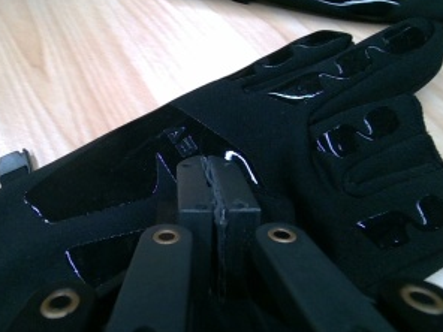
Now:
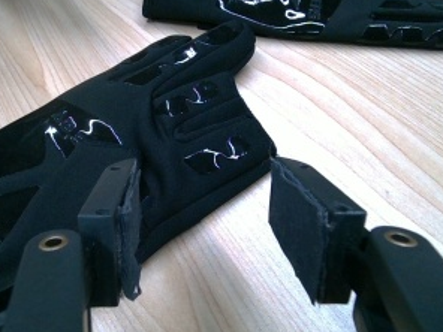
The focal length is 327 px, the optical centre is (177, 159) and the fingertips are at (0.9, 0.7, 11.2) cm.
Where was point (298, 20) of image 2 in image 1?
out of view
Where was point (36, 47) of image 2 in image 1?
[35, 16]
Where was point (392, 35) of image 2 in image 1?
out of view
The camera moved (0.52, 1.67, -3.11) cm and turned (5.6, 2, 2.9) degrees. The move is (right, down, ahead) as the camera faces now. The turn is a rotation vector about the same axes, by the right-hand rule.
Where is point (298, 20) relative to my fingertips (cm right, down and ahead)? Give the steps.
In image 1: out of view, so can't triangulate
Estimated depth ≈ 19.1 cm
Right of the camera = (x − centre x) × depth / focal length = (298 − 177) × 19.1 / 327 = 7.1 cm
Down from the camera = (y − centre y) × depth / focal length = (20 − 159) × 19.1 / 327 = -8.1 cm
Offset = (right, down, depth) − fingertips = (7.1, -8.1, 19.1) − (0.9, 0.7, 11.2) = (6.2, -8.8, 7.9) cm
If I closed now, would that point be between the fingertips? no
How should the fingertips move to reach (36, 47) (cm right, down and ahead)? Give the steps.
In image 1: (35, 16)
Lens distortion: small
Corrected for the turn = (35, 16) rotated by (-5.6, -2, -2.9) degrees = (20, 58)
Shift in x = 20 − 36 = -16 px
Pixels from centre = 20 − 177 = -157 px
Depth = (focal length × move right − pixels from centre × move ahead) / shift = (327 × 0.52 − (-157) × (-3.11)) / (-16) = (170.04 − 488.27) / (-16) = -318.23 / (-16) = 19.9 cm
Right of the camera = (x − centre x) × depth / focal length = (36 − 177) × 19.9 / 327 = -8.6 cm
Down from the camera = (y − centre y) × depth / focal length = (47 − 159) × 19.9 / 327 = -6.8 cm
Offset = (right, down, depth) − fingertips = (-8.6, -6.8, 19.9) − (0.9, 0.7, 11.2) = (-9.5, -7.5, 8.7) cm
If I closed now, would that point be between the fingertips? no
